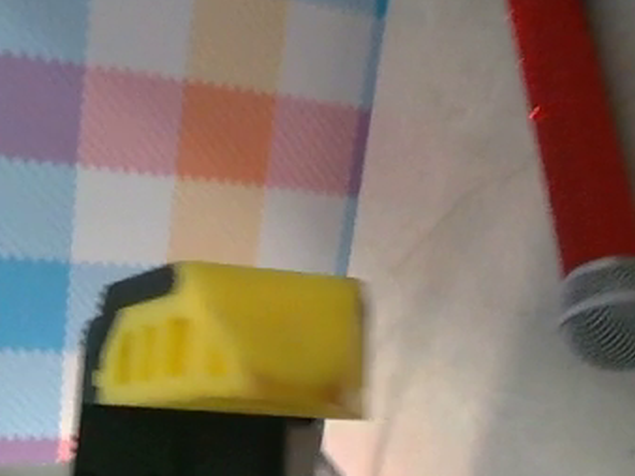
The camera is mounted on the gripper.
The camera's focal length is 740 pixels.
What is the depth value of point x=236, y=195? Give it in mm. 715 mm
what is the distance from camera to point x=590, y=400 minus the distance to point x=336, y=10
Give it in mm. -334 mm
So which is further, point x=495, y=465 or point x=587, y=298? point x=495, y=465
